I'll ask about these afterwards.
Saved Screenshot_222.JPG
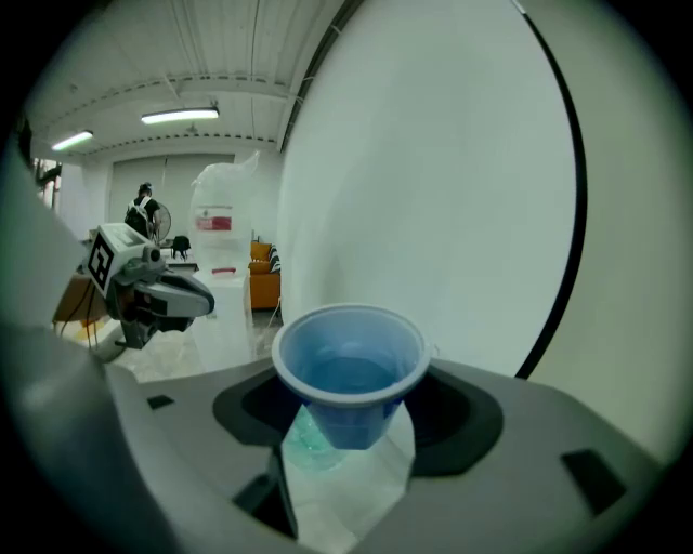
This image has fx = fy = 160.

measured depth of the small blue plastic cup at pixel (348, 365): 116 mm.
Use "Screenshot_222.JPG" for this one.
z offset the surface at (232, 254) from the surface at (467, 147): 521 mm.
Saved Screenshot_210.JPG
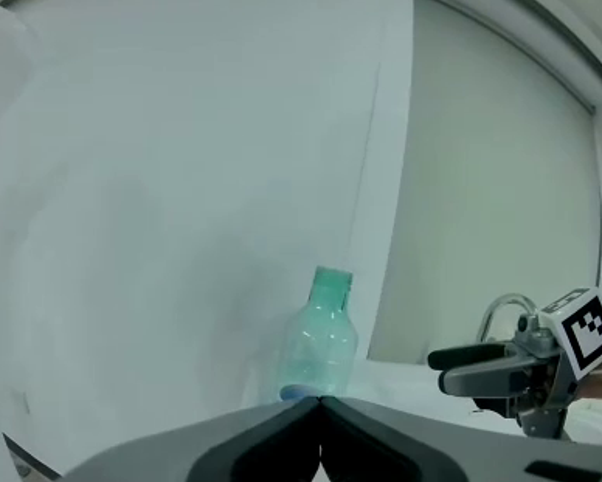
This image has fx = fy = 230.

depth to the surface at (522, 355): 147 mm.
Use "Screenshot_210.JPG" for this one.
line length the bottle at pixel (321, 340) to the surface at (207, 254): 309 mm.
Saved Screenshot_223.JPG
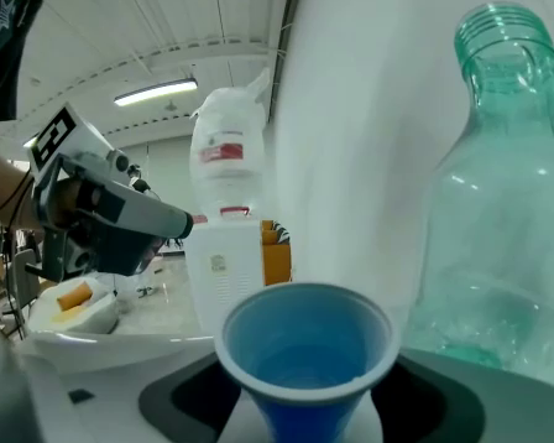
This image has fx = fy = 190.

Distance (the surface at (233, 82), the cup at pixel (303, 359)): 3636 mm.
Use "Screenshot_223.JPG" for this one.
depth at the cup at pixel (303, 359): 99 mm.
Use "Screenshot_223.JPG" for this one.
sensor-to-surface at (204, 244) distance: 647 mm.
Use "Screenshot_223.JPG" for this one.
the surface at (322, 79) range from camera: 726 mm.
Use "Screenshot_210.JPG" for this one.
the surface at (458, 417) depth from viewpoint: 332 mm.
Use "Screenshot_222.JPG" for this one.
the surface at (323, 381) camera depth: 112 mm.
